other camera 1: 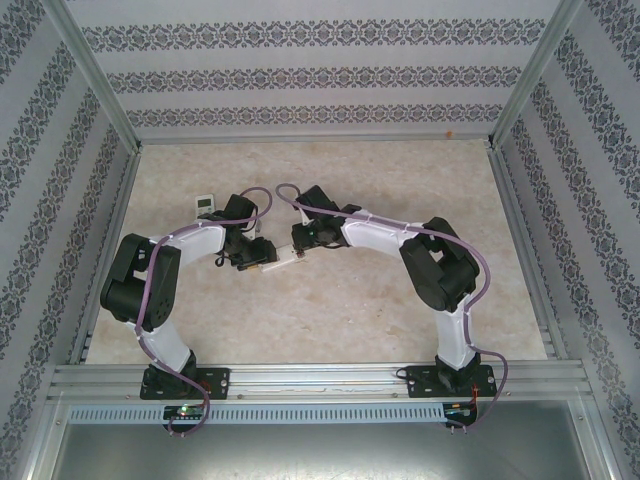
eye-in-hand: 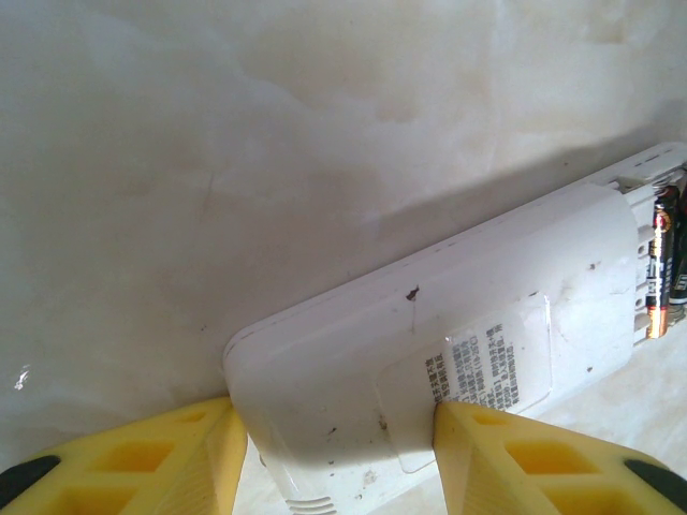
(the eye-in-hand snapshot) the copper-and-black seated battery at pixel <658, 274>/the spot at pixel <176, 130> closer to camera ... the spot at pixel <176, 130>
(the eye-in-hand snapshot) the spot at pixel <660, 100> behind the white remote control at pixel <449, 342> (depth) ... 22 mm
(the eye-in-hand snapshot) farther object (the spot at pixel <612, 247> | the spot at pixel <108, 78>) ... the spot at pixel <612, 247>
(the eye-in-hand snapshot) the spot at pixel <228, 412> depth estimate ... 81 mm
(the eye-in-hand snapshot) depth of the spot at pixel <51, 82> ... 62 mm
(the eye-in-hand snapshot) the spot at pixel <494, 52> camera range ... 86 mm
